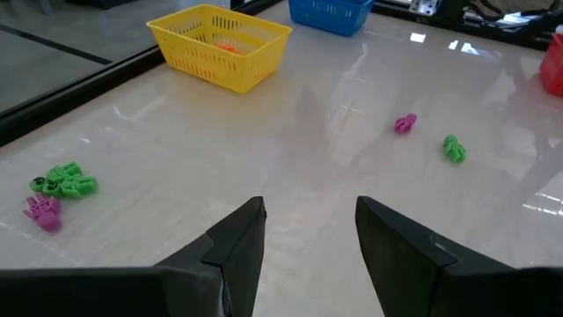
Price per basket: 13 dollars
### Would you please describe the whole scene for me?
Two dark gripper fingers reach over a shiny, pale tabletop with a few small green and pinkish-purple objects scattered on it. Colourful plastic containers stand towards the far side, and a grey floor is visible beyond the table's black edge.

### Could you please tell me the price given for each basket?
The price given is 13 dollars per basket.

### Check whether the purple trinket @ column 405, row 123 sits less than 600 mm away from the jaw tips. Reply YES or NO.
YES.

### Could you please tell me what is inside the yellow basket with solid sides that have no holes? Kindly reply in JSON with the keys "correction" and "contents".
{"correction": "The yellow basket's sides are not solid; they have rows of holes or slots.", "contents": "something orange-red"}

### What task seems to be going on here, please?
The gripper seems to be picking up small items from the table, perhaps to sort them into containers.

